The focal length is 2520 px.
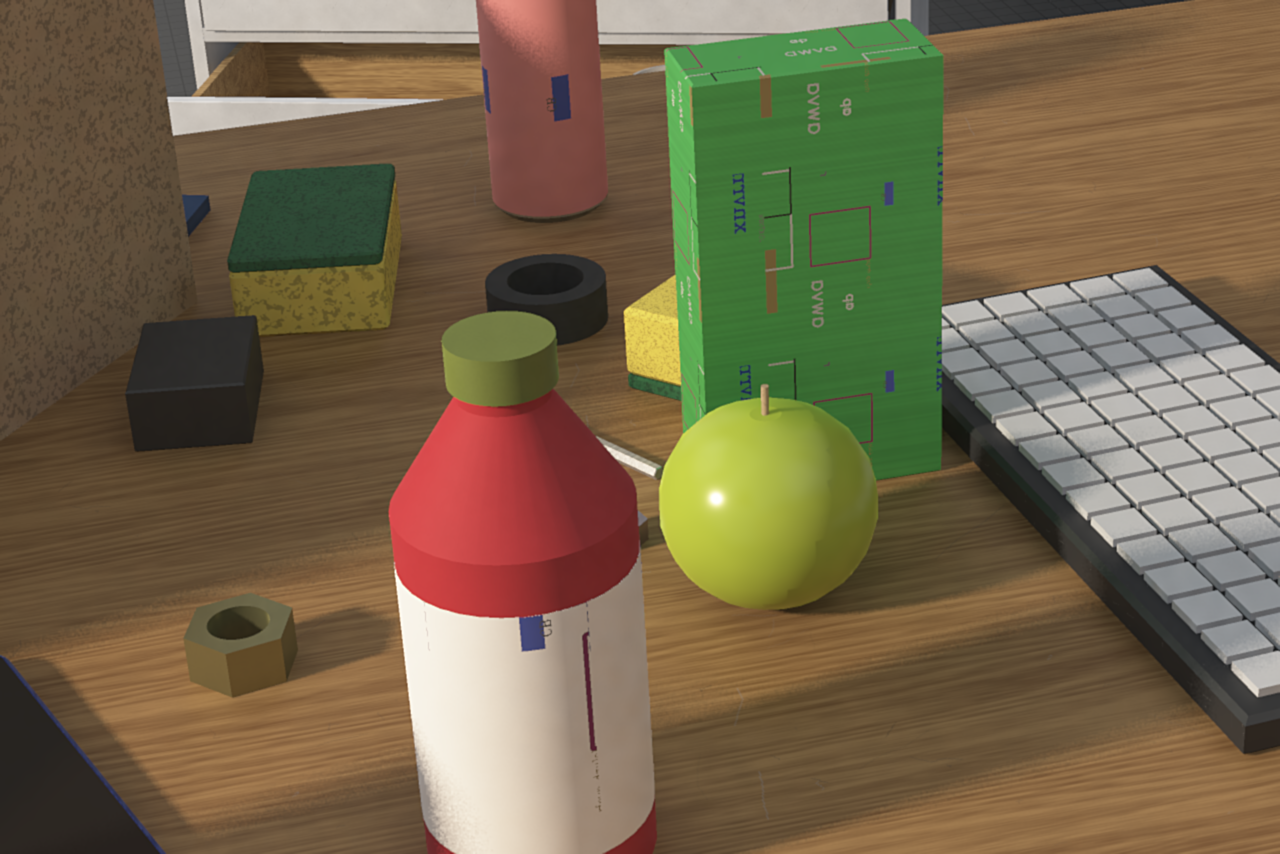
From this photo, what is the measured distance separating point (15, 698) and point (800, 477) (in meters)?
0.260

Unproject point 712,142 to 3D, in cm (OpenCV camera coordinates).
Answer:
(2.4, -9.5, 83.9)

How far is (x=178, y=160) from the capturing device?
122.9cm

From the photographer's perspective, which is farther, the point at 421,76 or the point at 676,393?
the point at 421,76

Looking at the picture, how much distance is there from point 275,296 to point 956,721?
15.20 inches

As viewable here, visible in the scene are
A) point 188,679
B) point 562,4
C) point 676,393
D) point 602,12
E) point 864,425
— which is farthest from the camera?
point 602,12

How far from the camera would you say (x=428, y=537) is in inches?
26.08

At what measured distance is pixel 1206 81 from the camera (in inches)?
49.28

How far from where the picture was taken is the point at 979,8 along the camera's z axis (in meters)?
3.343

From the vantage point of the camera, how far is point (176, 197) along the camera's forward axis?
105.5 cm

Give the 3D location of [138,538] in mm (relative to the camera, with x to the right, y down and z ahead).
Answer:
(-180, 40, 905)

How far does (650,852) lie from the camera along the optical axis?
2.384 ft

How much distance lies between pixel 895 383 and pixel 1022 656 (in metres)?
0.129

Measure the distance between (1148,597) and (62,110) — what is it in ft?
1.506

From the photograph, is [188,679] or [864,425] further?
[864,425]

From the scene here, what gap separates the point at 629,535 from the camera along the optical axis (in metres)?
0.676

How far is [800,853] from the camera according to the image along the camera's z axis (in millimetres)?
725
